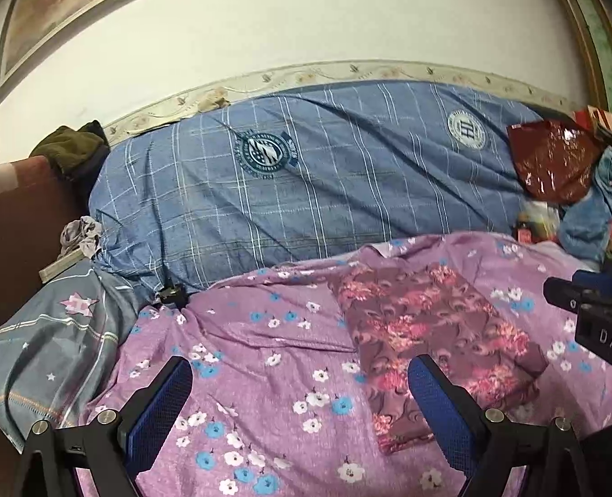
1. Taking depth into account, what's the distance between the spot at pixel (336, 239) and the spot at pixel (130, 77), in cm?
94.0 cm.
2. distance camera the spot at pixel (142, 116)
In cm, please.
79.0 cm.
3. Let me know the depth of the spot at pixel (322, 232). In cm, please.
70.9 cm.
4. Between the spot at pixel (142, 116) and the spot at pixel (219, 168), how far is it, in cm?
45.3 cm.
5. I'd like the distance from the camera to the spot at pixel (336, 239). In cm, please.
71.2 cm.
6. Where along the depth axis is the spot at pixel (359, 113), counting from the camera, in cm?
69.6 cm.
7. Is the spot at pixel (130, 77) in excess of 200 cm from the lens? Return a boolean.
False
